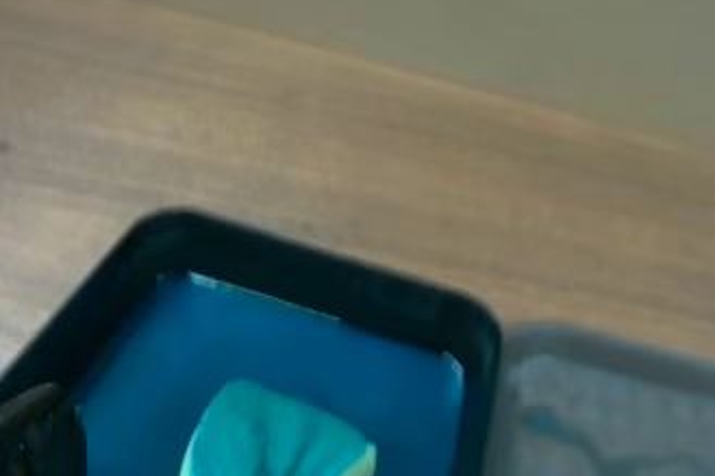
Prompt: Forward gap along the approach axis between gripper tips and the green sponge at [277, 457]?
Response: 12.3 cm

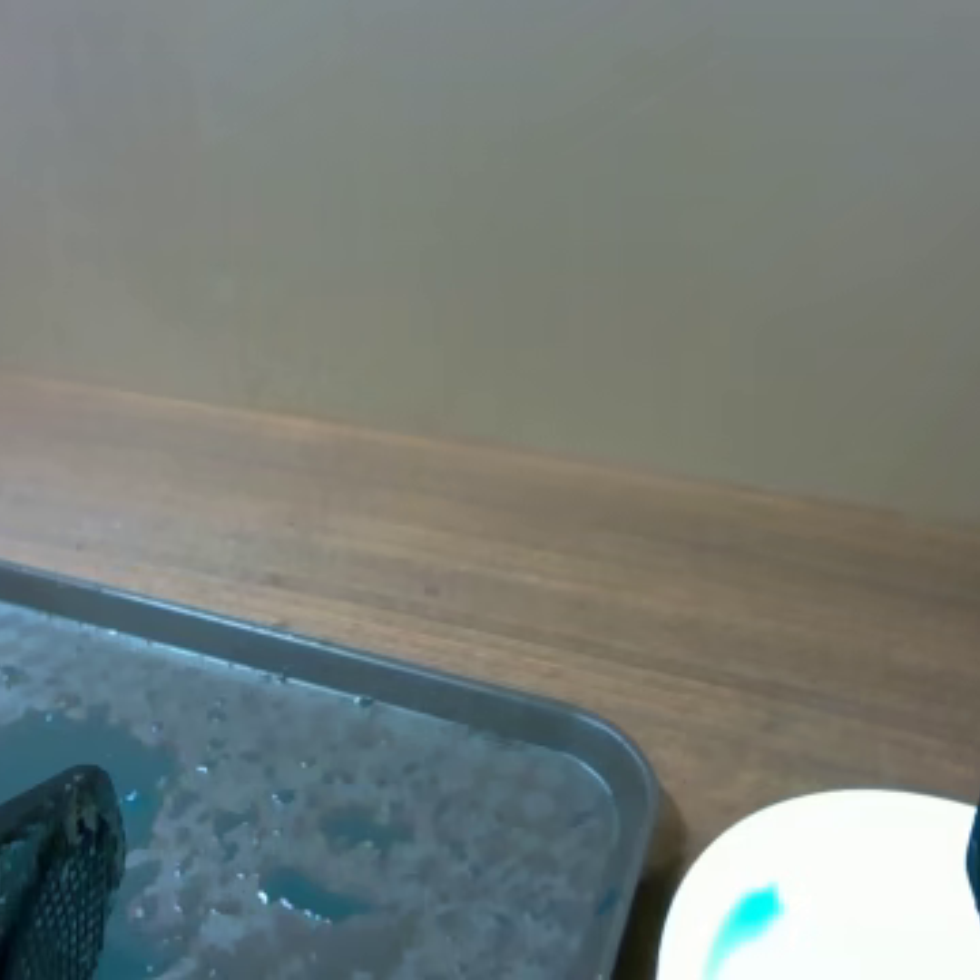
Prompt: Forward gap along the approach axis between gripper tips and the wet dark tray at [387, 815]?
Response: 17.6 cm

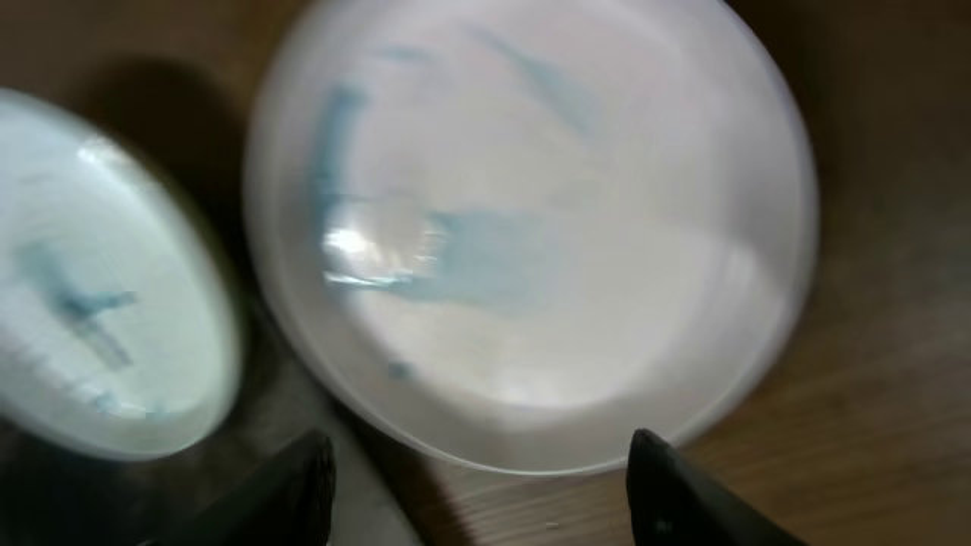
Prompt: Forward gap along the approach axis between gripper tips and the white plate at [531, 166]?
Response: 10.0 cm

